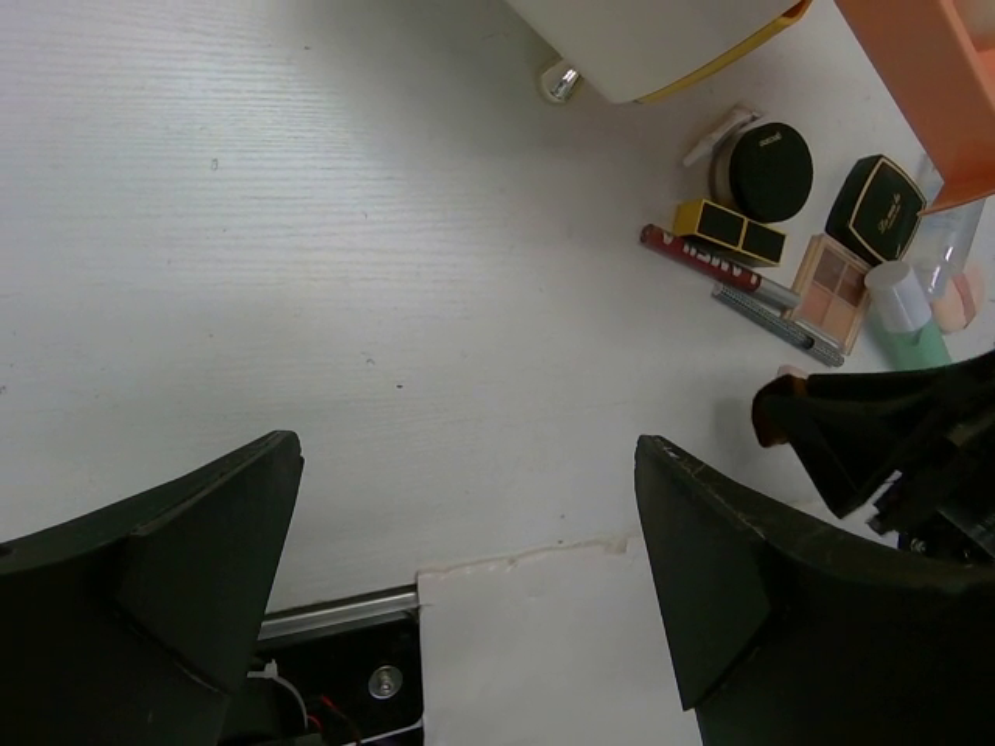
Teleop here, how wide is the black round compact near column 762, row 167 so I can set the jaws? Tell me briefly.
6.7 cm, roughly.
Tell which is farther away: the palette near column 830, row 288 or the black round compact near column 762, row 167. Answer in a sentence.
The palette sits farther back.
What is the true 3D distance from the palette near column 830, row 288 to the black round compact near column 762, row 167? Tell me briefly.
Somewhere around 11.7 cm.
